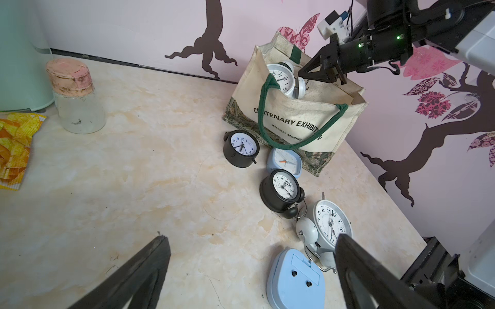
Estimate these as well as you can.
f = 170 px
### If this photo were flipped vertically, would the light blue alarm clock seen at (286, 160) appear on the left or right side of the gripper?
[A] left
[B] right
B

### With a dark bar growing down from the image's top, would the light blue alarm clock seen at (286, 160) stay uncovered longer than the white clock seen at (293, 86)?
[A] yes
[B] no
A

